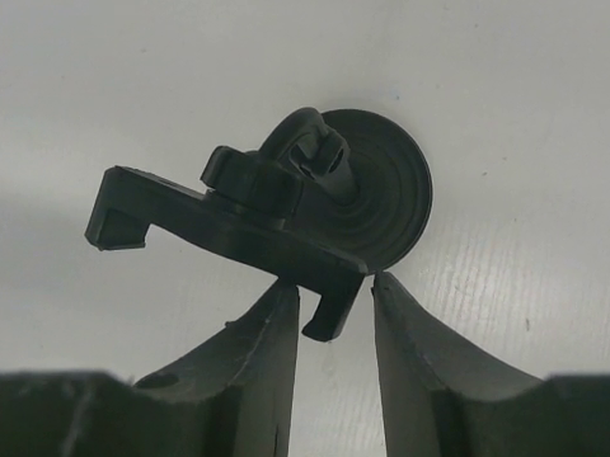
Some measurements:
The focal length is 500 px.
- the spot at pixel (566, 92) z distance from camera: 310 millimetres.
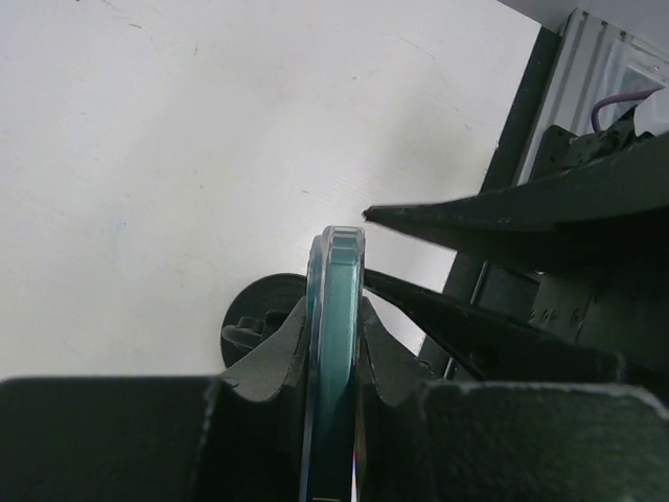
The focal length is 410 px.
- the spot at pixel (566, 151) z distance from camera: 437 millimetres.
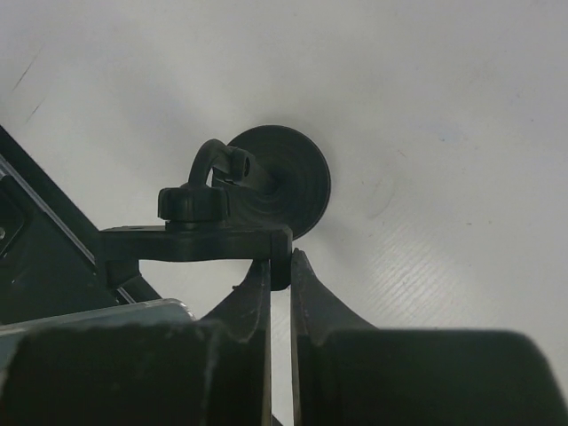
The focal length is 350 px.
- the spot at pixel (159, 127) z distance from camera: 361 millimetres.
